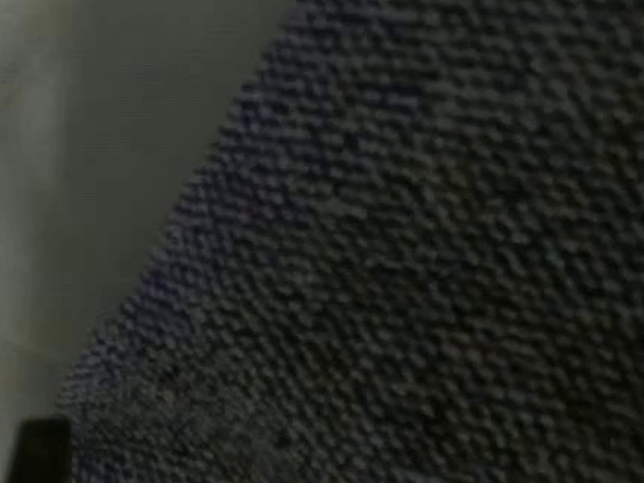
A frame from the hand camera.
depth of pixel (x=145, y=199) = 246 millimetres.
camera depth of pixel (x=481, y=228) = 184 millimetres.
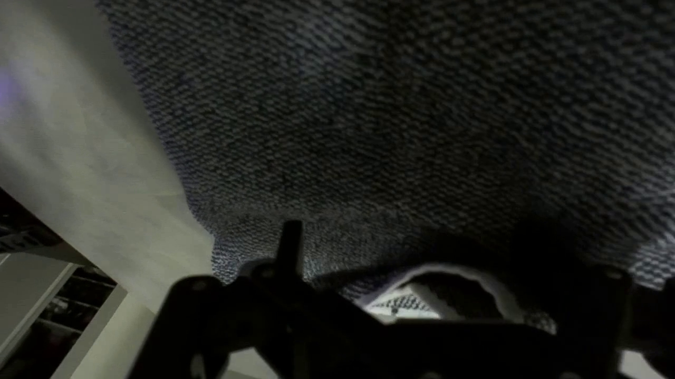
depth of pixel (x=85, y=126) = 232 millimetres.
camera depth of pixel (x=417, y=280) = 188 millimetres.
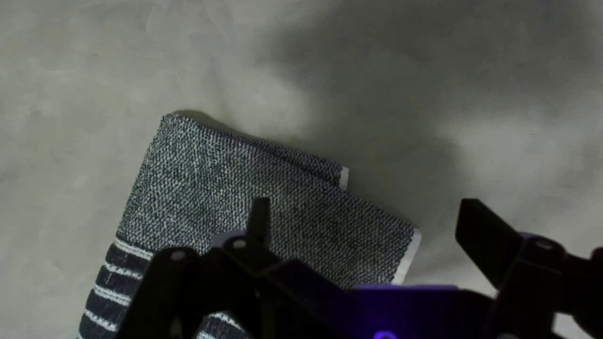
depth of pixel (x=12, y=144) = 346 millimetres.
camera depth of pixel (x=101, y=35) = 354 millimetres.
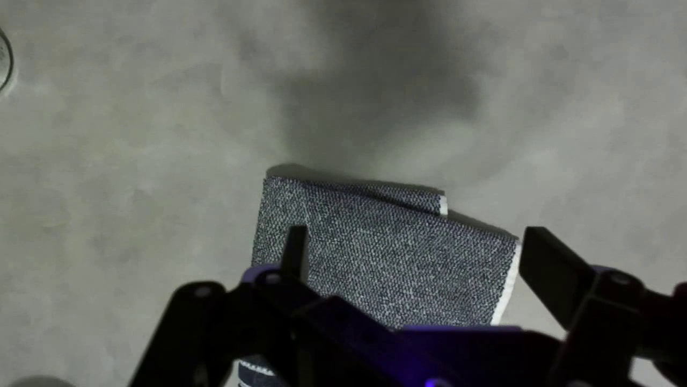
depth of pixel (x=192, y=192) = 413 millimetres.
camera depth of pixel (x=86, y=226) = 430 millimetres.
